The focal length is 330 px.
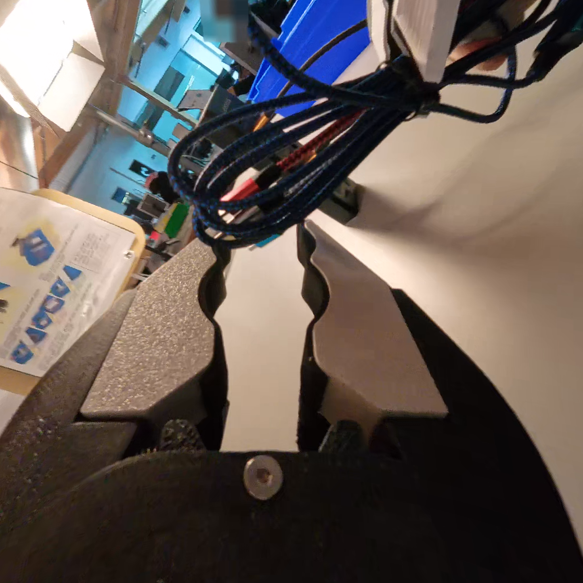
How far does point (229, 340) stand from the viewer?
0.449 metres

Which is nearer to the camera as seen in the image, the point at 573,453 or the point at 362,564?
the point at 362,564

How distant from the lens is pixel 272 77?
1.670 ft

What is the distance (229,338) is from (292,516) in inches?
16.26

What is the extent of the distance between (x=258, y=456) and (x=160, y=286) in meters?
0.057

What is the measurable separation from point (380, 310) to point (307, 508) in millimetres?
52

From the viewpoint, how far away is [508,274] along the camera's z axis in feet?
0.594

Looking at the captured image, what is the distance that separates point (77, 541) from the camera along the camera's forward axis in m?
0.046

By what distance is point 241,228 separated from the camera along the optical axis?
10.3 cm

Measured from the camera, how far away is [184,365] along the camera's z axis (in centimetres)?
7.3

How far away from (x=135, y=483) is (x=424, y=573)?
4.1cm

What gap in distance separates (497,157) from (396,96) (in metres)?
0.146

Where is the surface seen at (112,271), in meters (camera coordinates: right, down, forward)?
(-0.333, -0.039, 0.570)

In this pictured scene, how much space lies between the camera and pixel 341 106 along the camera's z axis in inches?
4.00

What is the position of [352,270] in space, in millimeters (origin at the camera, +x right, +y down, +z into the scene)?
(18, -7, 104)

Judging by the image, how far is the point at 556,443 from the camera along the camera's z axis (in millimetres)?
144

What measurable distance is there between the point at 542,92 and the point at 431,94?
0.156 meters

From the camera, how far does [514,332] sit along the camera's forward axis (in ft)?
0.554

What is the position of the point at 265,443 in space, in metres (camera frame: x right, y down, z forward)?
(-0.025, 0.128, 0.295)
